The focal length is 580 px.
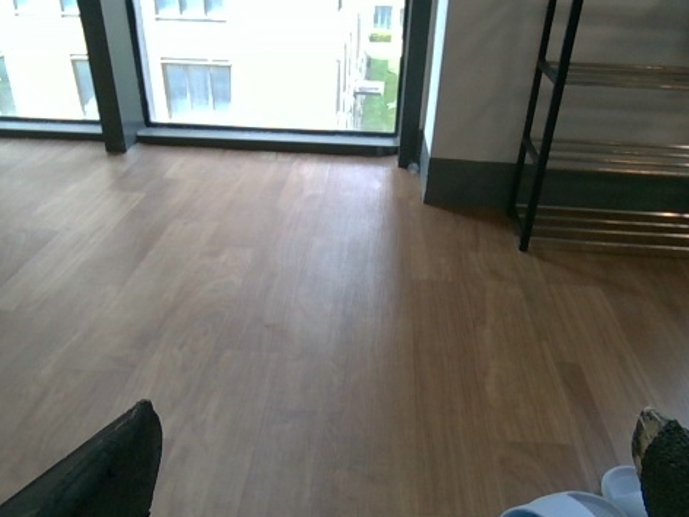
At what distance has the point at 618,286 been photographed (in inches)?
43.34

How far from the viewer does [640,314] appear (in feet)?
3.35

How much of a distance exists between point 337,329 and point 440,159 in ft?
1.91

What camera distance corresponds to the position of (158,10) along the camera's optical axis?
1704 millimetres

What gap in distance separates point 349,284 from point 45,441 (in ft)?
1.86

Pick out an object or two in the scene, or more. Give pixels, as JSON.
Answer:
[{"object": "rack", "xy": [661, 102]}]

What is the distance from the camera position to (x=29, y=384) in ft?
2.68

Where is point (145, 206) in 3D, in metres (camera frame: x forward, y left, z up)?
(1.368, 0.465, 0.120)

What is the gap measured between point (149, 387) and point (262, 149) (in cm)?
105.6

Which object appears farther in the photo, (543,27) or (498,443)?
(543,27)

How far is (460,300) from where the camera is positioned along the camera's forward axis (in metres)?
1.05

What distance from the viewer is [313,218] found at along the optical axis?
1.33m

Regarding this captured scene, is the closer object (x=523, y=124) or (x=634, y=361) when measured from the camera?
(x=634, y=361)

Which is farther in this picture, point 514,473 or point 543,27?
point 543,27

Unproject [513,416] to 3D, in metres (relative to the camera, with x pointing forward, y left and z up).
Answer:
(0.788, -0.232, -0.217)

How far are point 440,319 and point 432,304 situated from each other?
4.7cm

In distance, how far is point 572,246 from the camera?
124.7 centimetres

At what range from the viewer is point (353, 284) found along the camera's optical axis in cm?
108.8
